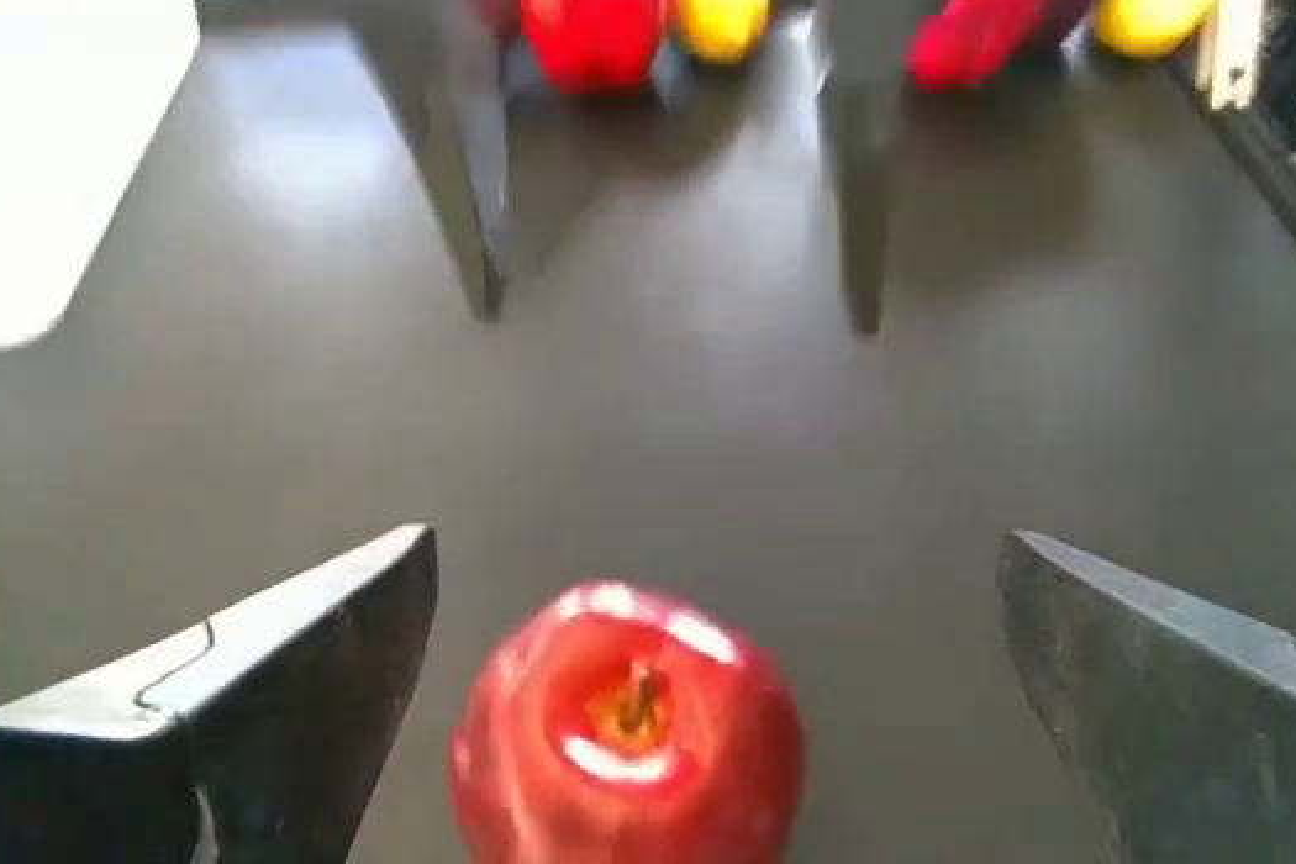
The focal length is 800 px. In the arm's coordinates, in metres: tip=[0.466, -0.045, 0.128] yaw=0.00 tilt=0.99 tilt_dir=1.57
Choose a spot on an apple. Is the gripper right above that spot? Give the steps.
Apple: at (628, 719)
Where the gripper would land: (701, 692)
Offset right in the image ≈ -0.014 m
Offset up in the image ≈ -0.005 m
Image right, in the arm's axes = (cos(yaw), sin(yaw)) = (cos(0.00), sin(0.00)) = (1.000, 0.000)
Image up, in the arm's axes = (-sin(yaw), cos(yaw)) = (0.000, 1.000)
Move = offset right · image right + offset up · image up = -0.014 · (1.000, 0.000) + (-0.005) · (0.000, 1.000) = (-0.014, -0.005) m
Goal = tip + move = (0.466, -0.045) + (-0.014, -0.005) = (0.452, -0.050) m
Distance to move = √((-0.014)² + (-0.005)²) = 0.015 m
Lined up (within 0.02 m)? 0.015 < 0.02, so yes
